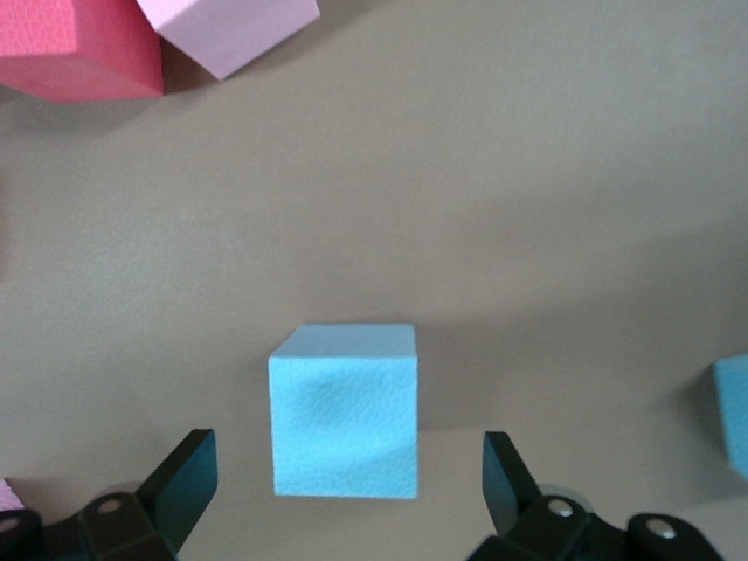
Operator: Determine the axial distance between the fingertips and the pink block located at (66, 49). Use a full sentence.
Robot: The forward offset of the pink block located at (66, 49) from the gripper's fingertips along the tool axis is 2.1cm.
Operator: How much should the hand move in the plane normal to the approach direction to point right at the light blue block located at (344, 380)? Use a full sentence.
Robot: The sideways and vertical offset from the gripper's axis to the light blue block located at (344, 380) is 0.3cm left and 2.5cm up.
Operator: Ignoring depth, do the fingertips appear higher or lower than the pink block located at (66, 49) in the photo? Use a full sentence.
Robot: In the photo, the fingertips appear lower than the pink block located at (66, 49).
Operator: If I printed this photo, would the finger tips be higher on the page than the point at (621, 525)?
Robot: Yes.
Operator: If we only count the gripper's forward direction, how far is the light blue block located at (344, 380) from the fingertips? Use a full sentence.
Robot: Only counting the approach direction, the light blue block located at (344, 380) is forward of the fingertip plane by 1.3cm.
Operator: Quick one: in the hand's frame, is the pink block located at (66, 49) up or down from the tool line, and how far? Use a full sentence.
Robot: The up/down move of the end effector in its own frame that lines it up with the pink block located at (66, 49) is 15.1cm up.
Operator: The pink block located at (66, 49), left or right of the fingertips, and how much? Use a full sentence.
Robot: The horizontal offset in the image from the tool tip to the pink block located at (66, 49) is 10.9cm left.
